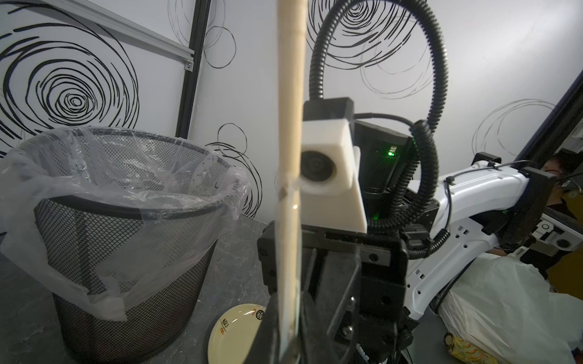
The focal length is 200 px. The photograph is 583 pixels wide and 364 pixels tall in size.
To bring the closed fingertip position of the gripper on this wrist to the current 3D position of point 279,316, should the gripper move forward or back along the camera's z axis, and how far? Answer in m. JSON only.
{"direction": "back", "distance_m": 0.022}

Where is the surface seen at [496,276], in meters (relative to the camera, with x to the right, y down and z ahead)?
(0.569, 0.237, 0.557)

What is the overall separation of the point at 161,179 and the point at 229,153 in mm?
391

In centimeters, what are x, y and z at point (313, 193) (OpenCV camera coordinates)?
(1.3, 0.5, 10.9)

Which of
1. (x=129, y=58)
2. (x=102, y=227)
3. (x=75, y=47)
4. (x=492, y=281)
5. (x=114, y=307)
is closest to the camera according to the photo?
(x=102, y=227)

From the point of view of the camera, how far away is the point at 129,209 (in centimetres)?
18.4

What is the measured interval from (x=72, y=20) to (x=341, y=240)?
24.90 inches

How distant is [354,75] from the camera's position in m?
0.599

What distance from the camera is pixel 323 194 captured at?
10.7cm

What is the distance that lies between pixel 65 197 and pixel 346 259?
22.2 centimetres

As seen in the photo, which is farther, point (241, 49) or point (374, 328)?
point (241, 49)

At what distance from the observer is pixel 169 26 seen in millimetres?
586

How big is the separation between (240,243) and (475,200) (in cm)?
54.2

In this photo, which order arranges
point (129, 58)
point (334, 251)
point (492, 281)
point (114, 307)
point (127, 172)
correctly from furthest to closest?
point (492, 281)
point (129, 58)
point (127, 172)
point (114, 307)
point (334, 251)

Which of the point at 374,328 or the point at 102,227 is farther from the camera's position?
the point at 102,227

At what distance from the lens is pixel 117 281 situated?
21.0 centimetres

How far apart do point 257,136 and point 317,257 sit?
0.634m

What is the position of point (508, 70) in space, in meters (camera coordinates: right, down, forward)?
(0.556, -0.270, 0.516)

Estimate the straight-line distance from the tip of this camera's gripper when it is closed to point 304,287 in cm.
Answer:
2.3

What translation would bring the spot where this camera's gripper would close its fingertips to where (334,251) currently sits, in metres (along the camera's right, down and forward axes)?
(0.028, -0.011, 0.032)

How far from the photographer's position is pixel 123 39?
19.38 inches

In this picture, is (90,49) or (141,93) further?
(141,93)

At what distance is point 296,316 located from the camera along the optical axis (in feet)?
0.240

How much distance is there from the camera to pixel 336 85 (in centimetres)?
61.7

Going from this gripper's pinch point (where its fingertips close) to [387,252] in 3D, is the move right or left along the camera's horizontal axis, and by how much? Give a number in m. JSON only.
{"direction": "right", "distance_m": 0.063}

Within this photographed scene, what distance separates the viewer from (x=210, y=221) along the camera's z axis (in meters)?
0.245

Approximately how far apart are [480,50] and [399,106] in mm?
212
